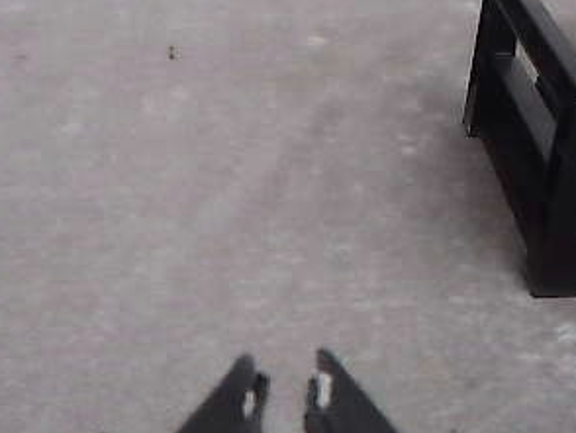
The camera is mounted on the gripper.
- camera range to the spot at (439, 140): 0.395 m
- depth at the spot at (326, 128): 0.402 m
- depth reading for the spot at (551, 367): 0.285 m
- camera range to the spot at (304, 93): 0.430 m
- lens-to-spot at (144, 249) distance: 0.330 m
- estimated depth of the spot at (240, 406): 0.109 m
